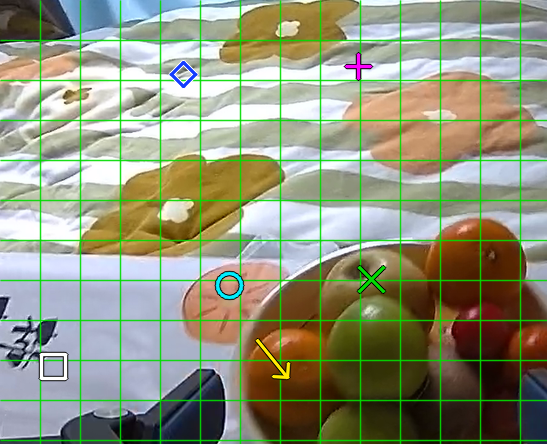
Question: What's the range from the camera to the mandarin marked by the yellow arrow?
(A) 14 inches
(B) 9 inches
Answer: A

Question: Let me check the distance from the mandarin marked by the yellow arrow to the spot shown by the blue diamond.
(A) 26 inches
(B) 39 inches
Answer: B

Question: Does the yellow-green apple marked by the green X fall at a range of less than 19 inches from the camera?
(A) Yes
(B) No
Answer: A

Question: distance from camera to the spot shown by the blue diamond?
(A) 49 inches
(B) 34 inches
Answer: A

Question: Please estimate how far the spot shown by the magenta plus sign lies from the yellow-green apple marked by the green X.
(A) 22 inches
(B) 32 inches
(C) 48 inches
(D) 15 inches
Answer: B

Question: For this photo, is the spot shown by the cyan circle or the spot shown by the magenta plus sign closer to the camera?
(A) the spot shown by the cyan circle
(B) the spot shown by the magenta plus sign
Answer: A

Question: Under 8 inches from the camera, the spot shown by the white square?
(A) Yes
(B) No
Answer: B

